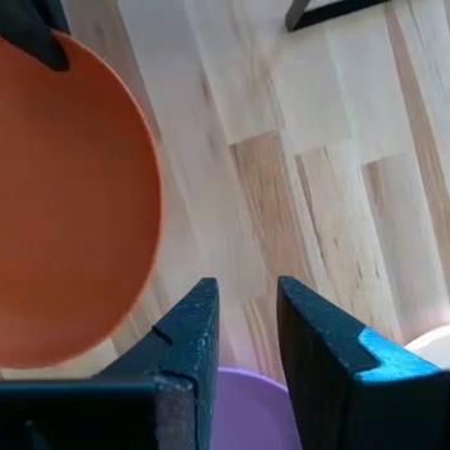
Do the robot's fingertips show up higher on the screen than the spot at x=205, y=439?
Yes.
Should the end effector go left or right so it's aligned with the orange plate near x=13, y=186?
Pretty sure it's left.
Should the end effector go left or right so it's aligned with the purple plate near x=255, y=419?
Pretty sure it's right.
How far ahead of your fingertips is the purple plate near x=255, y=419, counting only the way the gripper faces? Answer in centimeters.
About 16.0 cm along the axis.
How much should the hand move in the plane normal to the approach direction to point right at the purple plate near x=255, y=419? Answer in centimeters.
Move 2.5 cm right and 21.0 cm down.
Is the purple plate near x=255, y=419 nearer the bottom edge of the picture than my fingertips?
Yes.
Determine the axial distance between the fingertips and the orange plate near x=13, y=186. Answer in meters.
About 0.152 m.
